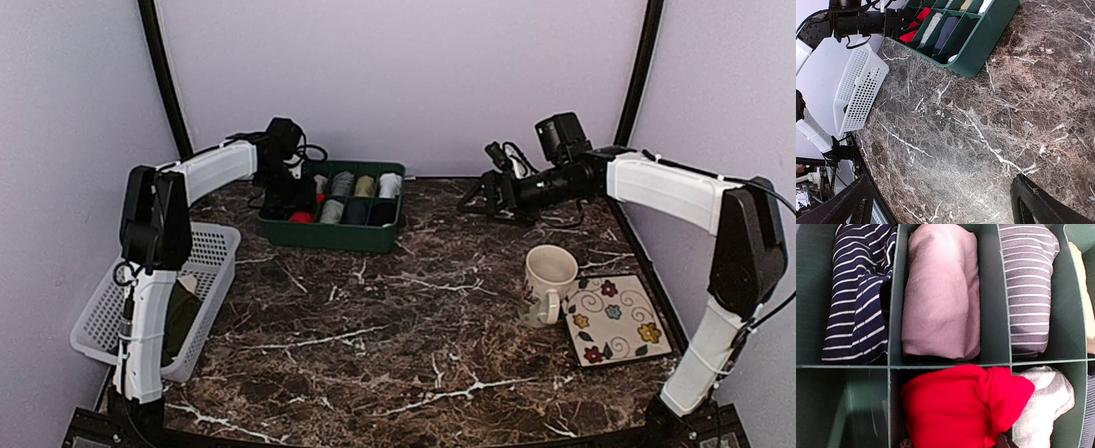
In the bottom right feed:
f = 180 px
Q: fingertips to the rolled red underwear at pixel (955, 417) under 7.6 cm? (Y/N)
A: Y.
